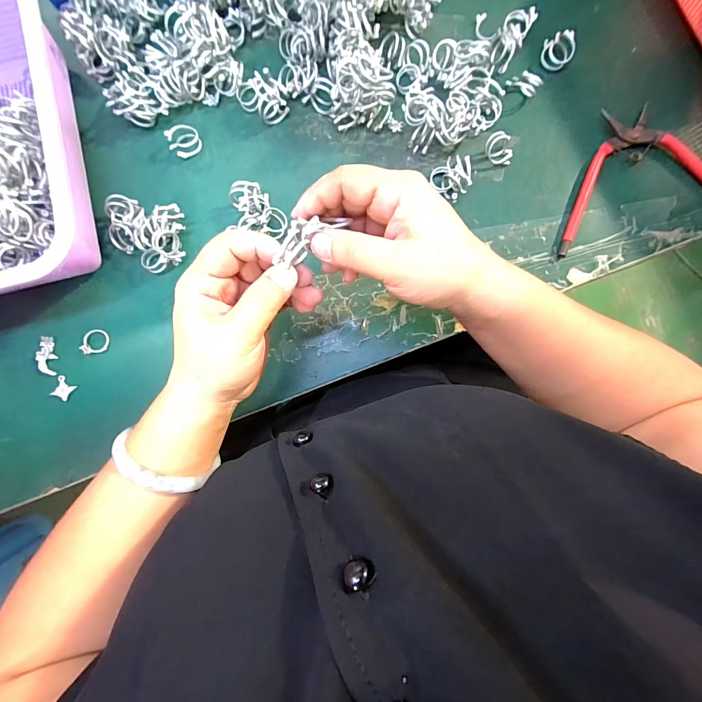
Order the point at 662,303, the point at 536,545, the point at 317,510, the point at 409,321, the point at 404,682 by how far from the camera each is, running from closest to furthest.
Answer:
1. the point at 404,682
2. the point at 536,545
3. the point at 317,510
4. the point at 409,321
5. the point at 662,303

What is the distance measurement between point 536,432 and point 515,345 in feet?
0.275

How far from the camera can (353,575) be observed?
12.4 centimetres

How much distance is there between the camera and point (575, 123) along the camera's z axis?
1.032 ft

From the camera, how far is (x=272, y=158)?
324mm

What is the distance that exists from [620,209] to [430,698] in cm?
37.4

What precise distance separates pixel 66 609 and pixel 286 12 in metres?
0.477

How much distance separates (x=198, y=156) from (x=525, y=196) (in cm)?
30.1

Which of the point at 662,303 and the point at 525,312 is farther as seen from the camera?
the point at 662,303

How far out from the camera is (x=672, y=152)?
301 millimetres

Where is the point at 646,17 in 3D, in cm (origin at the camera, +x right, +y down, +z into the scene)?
(26.7, -30.2, 31.7)

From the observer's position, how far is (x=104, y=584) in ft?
0.683

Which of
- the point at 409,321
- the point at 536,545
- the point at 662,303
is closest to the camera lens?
the point at 536,545

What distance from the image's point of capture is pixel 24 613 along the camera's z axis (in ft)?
0.674

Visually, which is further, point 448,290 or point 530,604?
point 448,290

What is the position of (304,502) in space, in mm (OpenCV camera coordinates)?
(-22, 72, 165)

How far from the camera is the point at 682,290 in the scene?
3.343 ft

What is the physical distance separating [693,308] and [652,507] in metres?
1.251

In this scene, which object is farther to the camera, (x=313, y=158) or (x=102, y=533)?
(x=313, y=158)

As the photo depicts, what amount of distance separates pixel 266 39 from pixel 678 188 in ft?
1.307

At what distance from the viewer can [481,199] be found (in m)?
0.314

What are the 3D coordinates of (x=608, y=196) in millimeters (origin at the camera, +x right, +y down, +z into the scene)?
(228, -138, 310)

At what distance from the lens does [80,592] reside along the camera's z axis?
0.672ft
